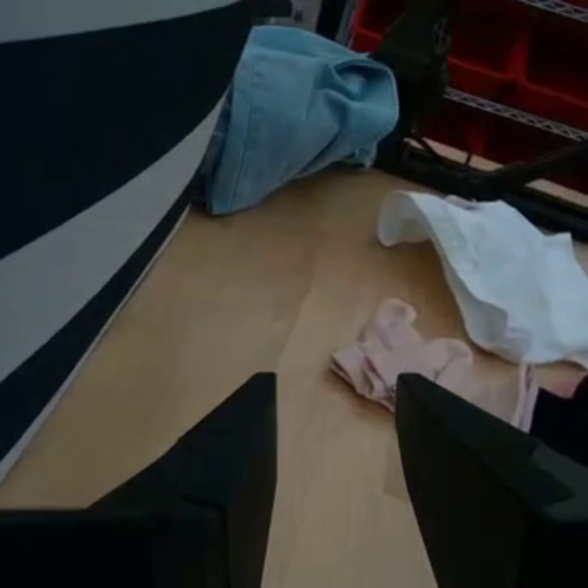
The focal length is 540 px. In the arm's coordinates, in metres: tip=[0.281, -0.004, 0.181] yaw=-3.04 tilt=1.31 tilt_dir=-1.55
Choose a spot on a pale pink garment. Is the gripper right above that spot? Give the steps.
Pale pink garment: pixel (392, 350)
Spot straight below the gripper: below the image
Error right in the image ≈ 0.118 m
Error up in the image ≈ 0.240 m
Image right, in the arm's axes = (cos(yaw), sin(yaw)) = (cos(-3.04), sin(-3.04)) = (-0.995, -0.101)
Image up, in the arm's axes = (-sin(yaw), cos(yaw)) = (0.101, -0.995)
Move = error right · image right + error up · image up = 0.118 · (-0.995, -0.101) + 0.240 · (0.101, -0.995) = (-0.093, -0.251) m
Target = tip + move = (0.281, -0.004) + (-0.093, -0.251) = (0.188, -0.255) m
Distance to move = √((-0.093)² + (-0.251)²) = 0.268 m
Lined up (within 0.02 m)? 0.268 ≥ 0.02, so no
